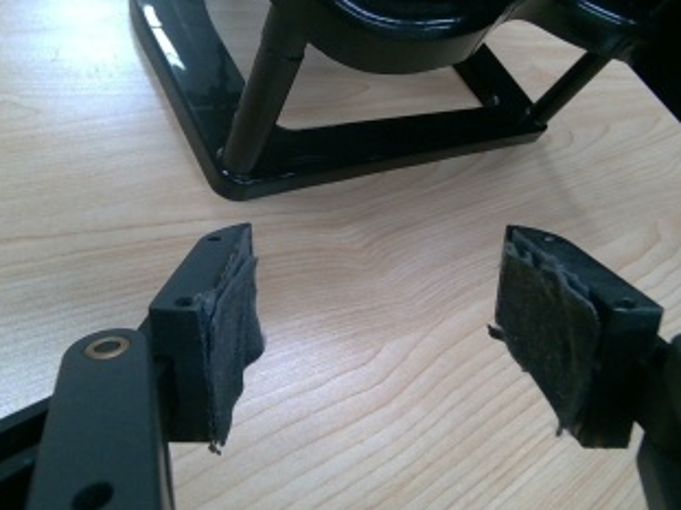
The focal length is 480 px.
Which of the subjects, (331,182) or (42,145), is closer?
(42,145)

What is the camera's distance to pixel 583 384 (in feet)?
0.255

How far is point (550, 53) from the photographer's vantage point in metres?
0.466

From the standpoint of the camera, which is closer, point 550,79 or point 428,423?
point 428,423

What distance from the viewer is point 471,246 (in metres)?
0.271

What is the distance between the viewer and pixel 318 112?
0.274 metres

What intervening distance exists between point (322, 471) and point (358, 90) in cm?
22.5

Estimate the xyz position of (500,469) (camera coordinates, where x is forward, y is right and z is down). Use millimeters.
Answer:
(205, 69, 92)

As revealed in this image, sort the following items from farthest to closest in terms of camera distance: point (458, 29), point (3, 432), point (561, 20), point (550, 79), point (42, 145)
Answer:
point (550, 79)
point (561, 20)
point (42, 145)
point (458, 29)
point (3, 432)

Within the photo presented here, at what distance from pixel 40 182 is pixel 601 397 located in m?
0.199

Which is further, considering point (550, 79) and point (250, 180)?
point (550, 79)

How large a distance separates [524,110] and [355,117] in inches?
5.73

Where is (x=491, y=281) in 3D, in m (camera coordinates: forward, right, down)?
(0.263, 0.083, 0.014)

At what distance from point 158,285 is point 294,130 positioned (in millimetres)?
107

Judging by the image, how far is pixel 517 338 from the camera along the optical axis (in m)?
0.100

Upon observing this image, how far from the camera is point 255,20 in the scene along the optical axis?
29.4cm

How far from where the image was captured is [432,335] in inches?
8.91

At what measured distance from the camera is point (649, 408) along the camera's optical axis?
0.236ft

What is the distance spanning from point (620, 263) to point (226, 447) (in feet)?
0.948

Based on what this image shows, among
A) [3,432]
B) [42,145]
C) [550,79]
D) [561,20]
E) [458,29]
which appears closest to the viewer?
[3,432]

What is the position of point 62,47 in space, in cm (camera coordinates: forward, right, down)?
(22.2, -13.2, -9.9)

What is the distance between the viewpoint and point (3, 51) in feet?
0.678
